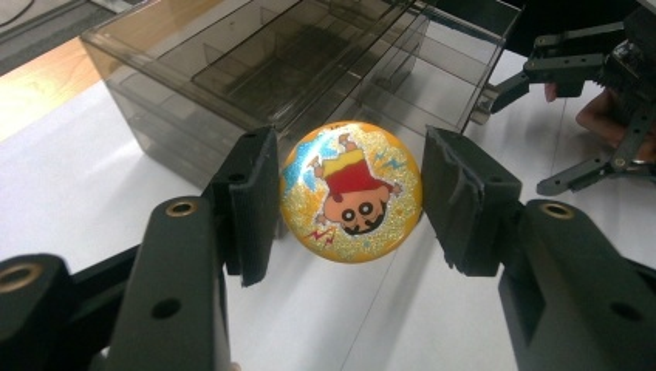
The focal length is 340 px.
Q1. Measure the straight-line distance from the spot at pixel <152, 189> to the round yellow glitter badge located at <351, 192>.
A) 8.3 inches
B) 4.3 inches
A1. A)

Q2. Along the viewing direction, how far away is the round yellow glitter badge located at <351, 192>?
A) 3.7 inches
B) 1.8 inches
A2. A)

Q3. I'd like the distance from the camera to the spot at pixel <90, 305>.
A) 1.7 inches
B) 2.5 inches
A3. B)

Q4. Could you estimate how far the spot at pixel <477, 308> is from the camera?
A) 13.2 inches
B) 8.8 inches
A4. B)

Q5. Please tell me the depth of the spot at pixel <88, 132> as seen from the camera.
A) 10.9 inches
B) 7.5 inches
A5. A)

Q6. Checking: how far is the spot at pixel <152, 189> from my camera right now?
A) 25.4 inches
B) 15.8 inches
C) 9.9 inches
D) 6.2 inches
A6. C)

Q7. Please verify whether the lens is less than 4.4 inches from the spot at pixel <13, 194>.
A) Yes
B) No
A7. B)

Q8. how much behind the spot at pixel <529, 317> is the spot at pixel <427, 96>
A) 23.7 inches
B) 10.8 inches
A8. B)

